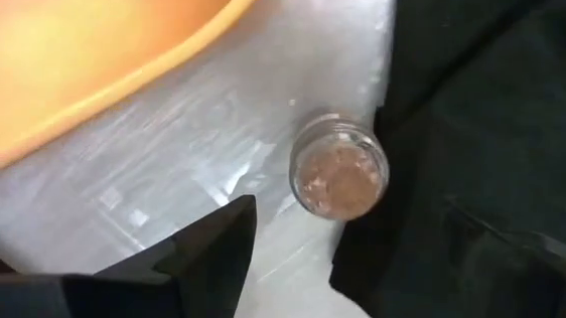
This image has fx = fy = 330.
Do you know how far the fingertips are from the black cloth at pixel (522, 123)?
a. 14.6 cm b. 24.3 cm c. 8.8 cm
c
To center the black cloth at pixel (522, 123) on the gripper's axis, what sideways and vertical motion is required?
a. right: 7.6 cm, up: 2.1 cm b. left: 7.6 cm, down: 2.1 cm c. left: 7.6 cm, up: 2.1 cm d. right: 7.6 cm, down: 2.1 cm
a
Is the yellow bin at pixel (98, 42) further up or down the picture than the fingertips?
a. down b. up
b
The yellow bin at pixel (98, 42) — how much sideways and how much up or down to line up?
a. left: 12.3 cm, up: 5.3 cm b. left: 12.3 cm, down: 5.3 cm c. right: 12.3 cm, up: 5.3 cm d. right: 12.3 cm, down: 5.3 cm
a
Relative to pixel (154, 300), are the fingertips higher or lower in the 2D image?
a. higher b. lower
a
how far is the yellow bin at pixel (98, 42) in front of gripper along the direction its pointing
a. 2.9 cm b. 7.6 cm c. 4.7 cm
b
